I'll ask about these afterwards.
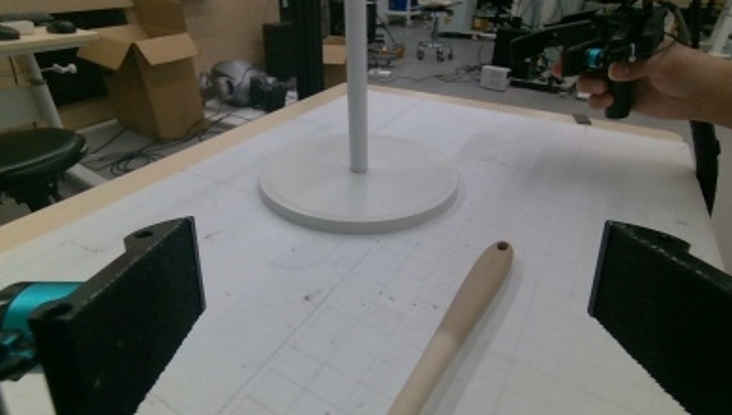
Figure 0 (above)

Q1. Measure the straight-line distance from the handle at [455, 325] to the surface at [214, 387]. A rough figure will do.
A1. 14 cm or so.

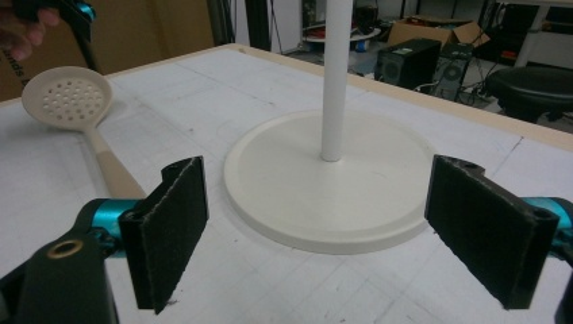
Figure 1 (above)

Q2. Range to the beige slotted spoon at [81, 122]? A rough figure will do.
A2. I'd estimate 39 cm.

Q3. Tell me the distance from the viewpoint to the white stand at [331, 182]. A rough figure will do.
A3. 25 cm or so.

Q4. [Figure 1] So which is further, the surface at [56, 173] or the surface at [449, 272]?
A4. The surface at [56, 173], it's more distant.

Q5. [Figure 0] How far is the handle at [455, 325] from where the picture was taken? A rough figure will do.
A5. Approximately 25 cm.

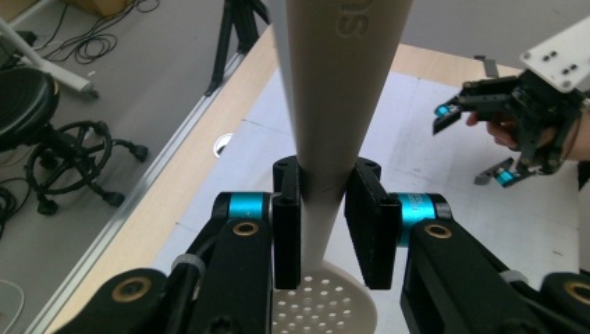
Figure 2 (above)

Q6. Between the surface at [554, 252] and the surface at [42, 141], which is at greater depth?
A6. The surface at [42, 141] lies farther out.

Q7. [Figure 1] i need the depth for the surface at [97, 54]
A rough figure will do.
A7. I'd say 168 cm.

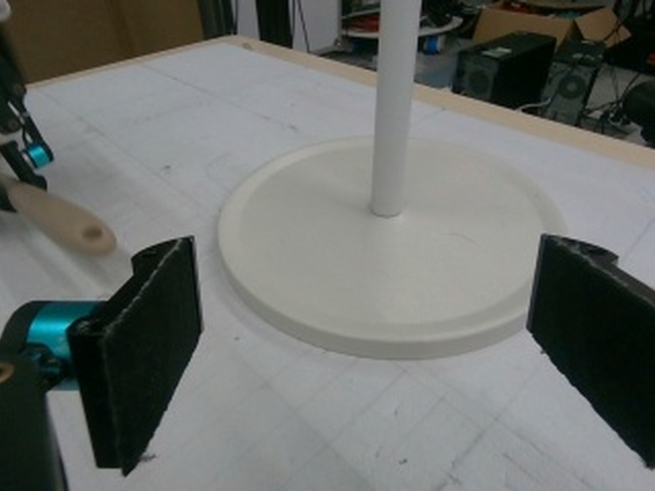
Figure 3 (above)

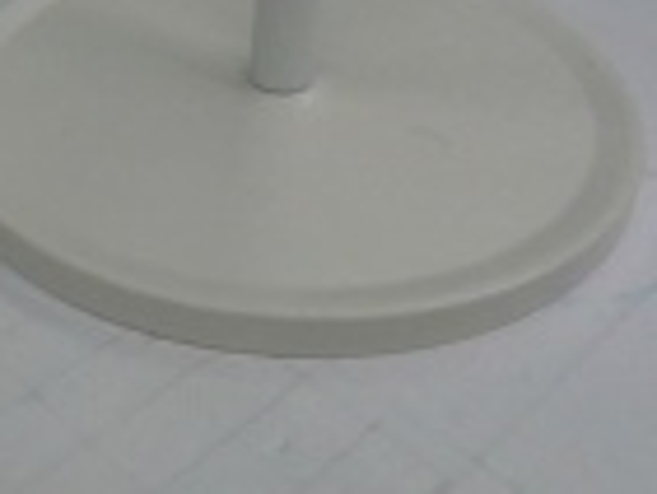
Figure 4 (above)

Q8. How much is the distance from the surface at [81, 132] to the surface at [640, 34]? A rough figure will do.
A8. Looks like 20 cm.

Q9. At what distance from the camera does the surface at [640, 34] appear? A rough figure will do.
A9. Estimated at 37 cm.

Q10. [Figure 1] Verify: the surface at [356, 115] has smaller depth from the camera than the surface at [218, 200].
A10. no

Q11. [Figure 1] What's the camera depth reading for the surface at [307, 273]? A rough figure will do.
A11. The depth is 19 cm.

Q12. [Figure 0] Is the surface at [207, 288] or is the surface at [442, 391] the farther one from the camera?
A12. The surface at [207, 288], it's more distant.

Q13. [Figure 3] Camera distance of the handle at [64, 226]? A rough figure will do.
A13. About 24 cm from the camera.

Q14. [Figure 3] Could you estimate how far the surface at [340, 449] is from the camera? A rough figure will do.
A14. 17 cm.

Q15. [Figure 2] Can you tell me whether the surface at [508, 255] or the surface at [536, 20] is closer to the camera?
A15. The closer one is the surface at [508, 255].

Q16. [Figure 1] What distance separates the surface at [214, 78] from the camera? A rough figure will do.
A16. Depth: 52 cm.

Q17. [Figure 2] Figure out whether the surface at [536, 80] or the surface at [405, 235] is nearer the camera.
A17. The surface at [405, 235] is nearer the lens.

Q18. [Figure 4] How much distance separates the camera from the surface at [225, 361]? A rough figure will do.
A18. Somewhere near 23 cm.

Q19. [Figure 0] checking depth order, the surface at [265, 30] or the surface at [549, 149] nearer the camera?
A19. The surface at [549, 149] is nearer the lens.

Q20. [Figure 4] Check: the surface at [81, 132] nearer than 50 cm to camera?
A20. yes

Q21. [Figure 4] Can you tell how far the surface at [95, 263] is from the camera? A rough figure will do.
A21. The surface at [95, 263] sits about 23 cm away.

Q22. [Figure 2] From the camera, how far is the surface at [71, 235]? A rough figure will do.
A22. About 116 cm from the camera.

